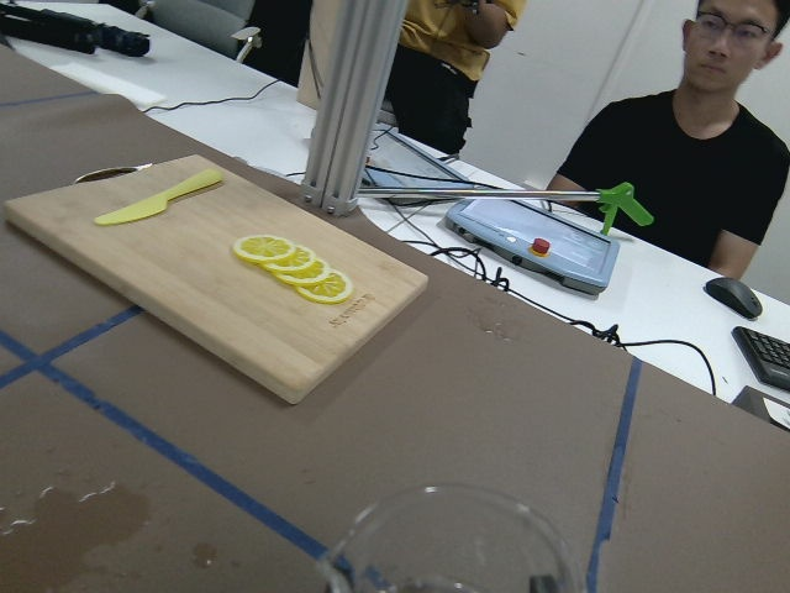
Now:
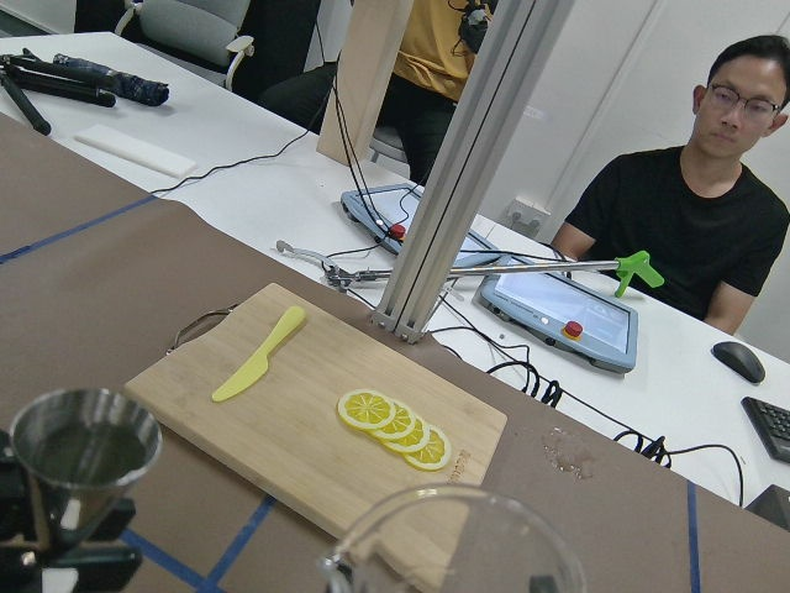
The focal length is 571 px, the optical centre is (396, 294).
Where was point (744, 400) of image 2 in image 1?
[735, 330]
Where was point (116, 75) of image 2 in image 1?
[98, 26]
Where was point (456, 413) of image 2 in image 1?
[369, 266]
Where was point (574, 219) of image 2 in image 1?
[565, 169]
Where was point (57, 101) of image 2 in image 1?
[37, 46]
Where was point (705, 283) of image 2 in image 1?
[707, 234]
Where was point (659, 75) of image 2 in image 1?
[666, 48]
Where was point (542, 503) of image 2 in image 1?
[453, 351]
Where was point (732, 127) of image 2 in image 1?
[721, 56]
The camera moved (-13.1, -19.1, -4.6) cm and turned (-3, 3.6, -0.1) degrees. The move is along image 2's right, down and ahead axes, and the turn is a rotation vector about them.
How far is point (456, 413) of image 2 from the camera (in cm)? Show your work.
In image 1: (369, 266)
Lens distortion: small
With the camera's turn undone = (369, 266) rotated by (3, -3.6, 0.1) degrees = (333, 236)
Parallax in y = 236 - 413 = -177 px
Pixels from centre = 236 - 294 = -58 px
Depth = (focal length * move down - pixels from centre * move ahead) / parallax = (571 * (-19.1) - (-58) * (-4.6)) / (-177) = (-10906.1 - 266.8) / (-177) = -11172.9 / (-177) = 63.1 cm
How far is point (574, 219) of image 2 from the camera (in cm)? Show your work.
In image 1: (565, 169)
Lens distortion: small
With the camera's turn undone = (565, 169) rotated by (3, -3.6, 0.1) degrees = (529, 140)
Parallax in y = 140 - 219 = -79 px
Pixels from centre = 140 - 294 = -154 px
Depth = (focal length * move down - pixels from centre * move ahead) / parallax = (571 * (-19.1) - (-154) * (-4.6)) / (-79) = (-10906.1 - 708.4) / (-79) = -11614.5 / (-79) = 147.0 cm
